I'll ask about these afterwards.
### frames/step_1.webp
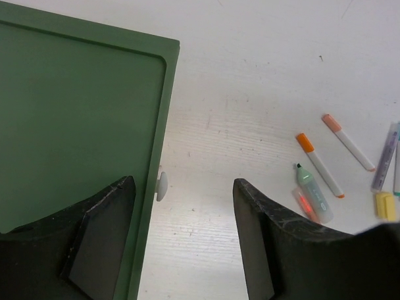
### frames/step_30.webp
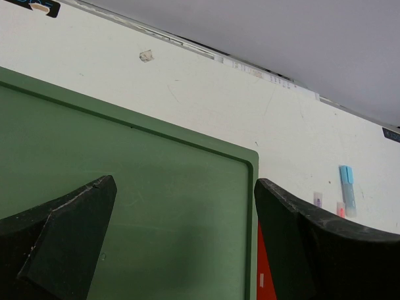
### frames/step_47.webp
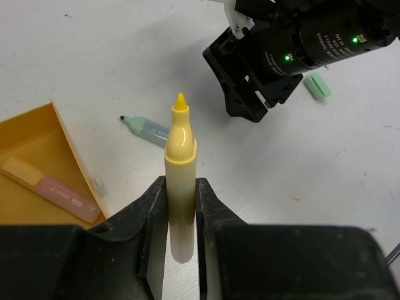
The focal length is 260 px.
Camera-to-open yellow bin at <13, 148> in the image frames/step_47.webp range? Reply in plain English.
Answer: I'd say 11 inches.
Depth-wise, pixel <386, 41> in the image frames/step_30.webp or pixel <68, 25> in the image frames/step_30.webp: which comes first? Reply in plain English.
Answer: Pixel <68, 25> in the image frames/step_30.webp, I think.
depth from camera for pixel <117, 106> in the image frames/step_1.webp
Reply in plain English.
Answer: Close to 6 inches.
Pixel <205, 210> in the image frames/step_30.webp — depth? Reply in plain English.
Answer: The camera is 7 inches from pixel <205, 210> in the image frames/step_30.webp.
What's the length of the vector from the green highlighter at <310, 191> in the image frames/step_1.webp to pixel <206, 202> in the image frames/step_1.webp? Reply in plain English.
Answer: Around 6 inches, point to point.
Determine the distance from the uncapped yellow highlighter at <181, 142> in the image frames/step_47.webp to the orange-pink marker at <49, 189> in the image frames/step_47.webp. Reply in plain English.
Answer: ~9 inches
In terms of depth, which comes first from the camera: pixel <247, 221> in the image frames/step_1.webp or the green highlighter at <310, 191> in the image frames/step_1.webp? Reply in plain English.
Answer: It looks like pixel <247, 221> in the image frames/step_1.webp is nearer.
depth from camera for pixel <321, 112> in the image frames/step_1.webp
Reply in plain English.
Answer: Depth: 16 inches.
